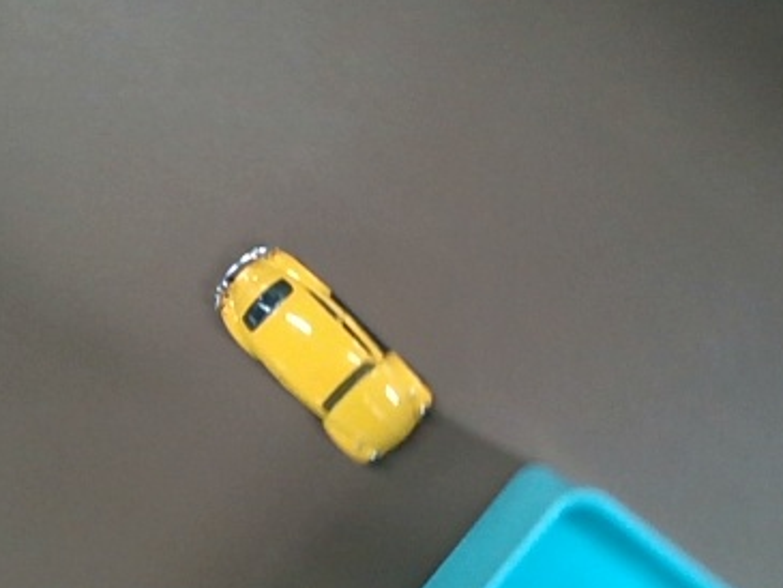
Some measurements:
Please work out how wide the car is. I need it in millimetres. I'd say 44 millimeters.
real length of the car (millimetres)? It measures roughly 112 millimeters.
